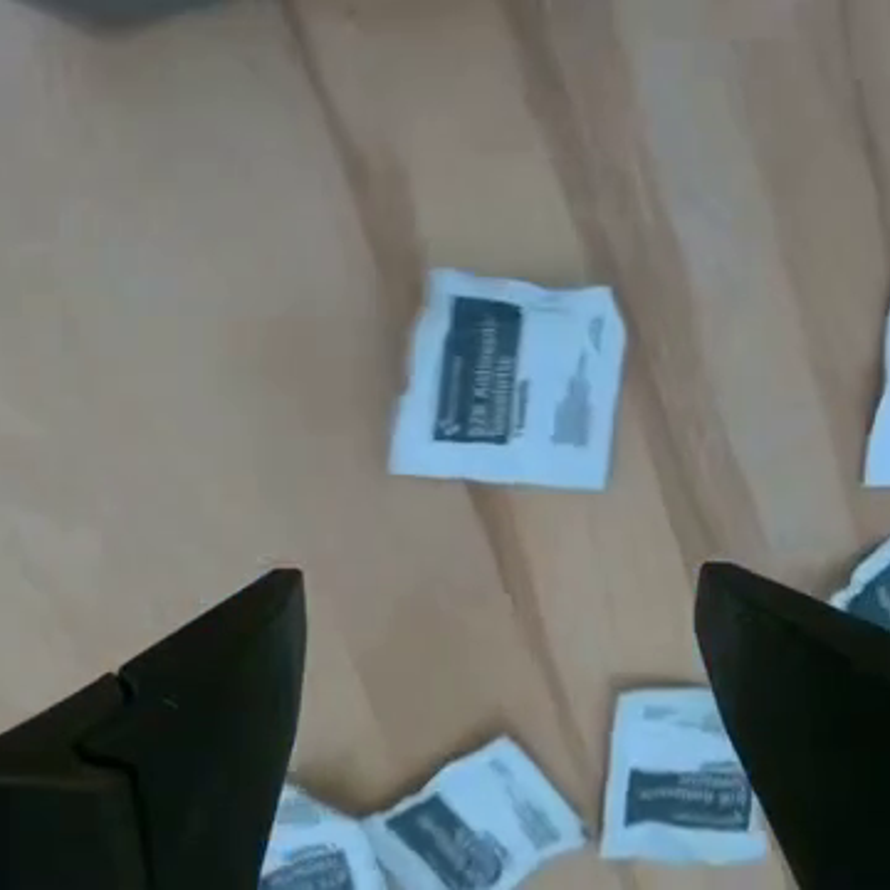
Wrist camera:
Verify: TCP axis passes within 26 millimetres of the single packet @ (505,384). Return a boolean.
true
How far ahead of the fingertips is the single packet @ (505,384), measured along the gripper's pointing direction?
0.094 metres
